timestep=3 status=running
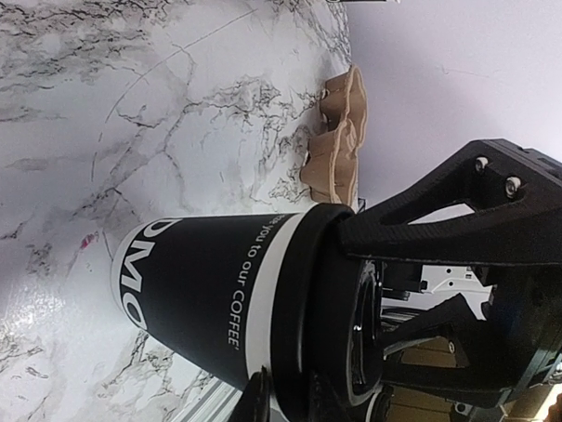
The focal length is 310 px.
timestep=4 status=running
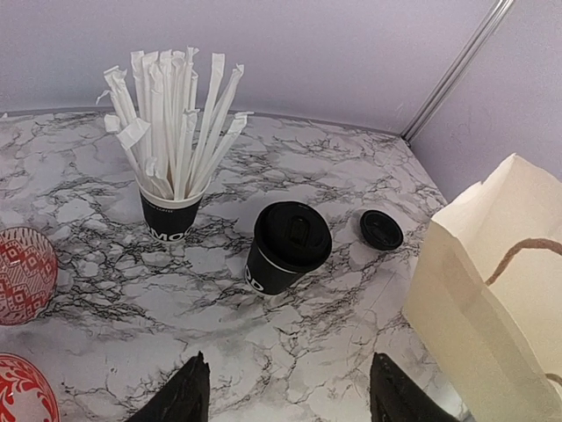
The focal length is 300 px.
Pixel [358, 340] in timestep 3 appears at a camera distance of 0.105 metres.
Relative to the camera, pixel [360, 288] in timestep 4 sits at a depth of 0.451 metres.
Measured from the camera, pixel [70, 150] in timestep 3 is 0.120 metres away.
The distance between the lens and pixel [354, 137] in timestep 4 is 0.737 metres.
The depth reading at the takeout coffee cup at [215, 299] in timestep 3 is 0.098 metres.
